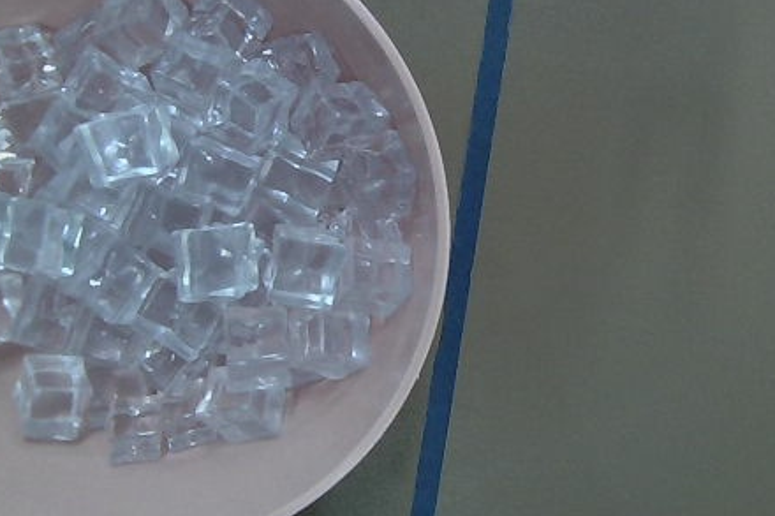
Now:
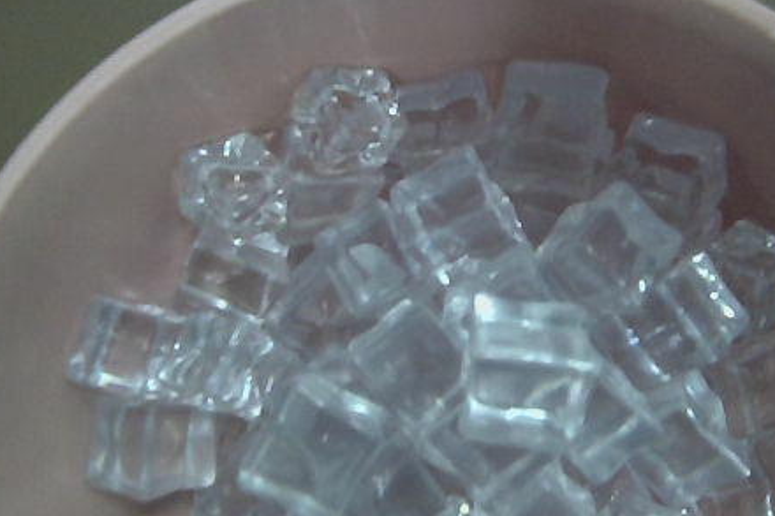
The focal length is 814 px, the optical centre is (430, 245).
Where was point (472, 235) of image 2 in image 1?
[118, 99]
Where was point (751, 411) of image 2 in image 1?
[330, 144]
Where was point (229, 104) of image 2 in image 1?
out of view
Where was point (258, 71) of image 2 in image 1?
out of view
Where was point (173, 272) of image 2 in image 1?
out of view
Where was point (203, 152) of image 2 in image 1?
out of view
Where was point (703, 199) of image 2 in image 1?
[255, 28]
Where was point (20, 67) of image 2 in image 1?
out of view
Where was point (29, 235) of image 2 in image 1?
out of view
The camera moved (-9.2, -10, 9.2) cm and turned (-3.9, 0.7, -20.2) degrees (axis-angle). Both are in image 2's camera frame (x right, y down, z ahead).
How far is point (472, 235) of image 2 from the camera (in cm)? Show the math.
Match in image 1: (118, 99)
Lens distortion: small
Corrected for the turn = (118, 99) rotated by (3.9, -0.7, 20.2) degrees = (182, -62)
Parallax in y = -62 - 235 = -297 px
Pixels from centre = -62 - 245 = -307 px
Depth = (focal length * move down - pixels from centre * move ahead) / parallax = (814 * (-10) - (-307) * 9.2) / (-297) = (-8140 - (-2824.4)) / (-297) = -5315.6 / (-297) = 17.9 cm
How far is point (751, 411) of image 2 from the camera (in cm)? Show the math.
Match in image 1: (330, 144)
Lens distortion: small
Corrected for the turn = (330, 144) rotated by (3.9, -0.7, 20.2) degrees = (370, 58)
Parallax in x = 370 - 751 = -381 px
Pixels from centre = 370 - 430 = -60 px
Depth = (focal length * move right - pixels from centre * move ahead) / parallax = (814 * (-9.2) - (-60) * 9.2) / (-381) = (-7488.8 - (-552)) / (-381) = -6936.8 / (-381) = 18.2 cm
